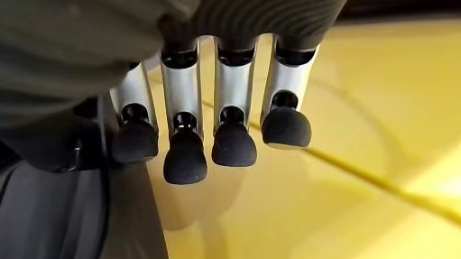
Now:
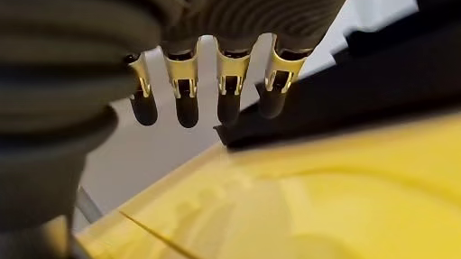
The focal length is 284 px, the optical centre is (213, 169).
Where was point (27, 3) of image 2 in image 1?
on the gripper
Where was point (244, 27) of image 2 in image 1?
on the gripper
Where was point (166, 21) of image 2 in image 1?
on the gripper
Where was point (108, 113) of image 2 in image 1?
on the gripper
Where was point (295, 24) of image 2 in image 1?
on the gripper
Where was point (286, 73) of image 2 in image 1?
on the gripper
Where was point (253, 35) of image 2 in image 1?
on the gripper
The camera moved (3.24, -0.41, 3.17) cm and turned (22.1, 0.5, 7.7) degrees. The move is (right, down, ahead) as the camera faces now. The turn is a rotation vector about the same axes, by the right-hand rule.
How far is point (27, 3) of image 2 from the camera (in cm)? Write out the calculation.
In image 1: it moves with the camera, so can't triangulate
Depth ~ 4.5 cm
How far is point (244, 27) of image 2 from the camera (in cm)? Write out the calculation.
In image 1: it moves with the camera, so can't triangulate
Depth ~ 8.2 cm
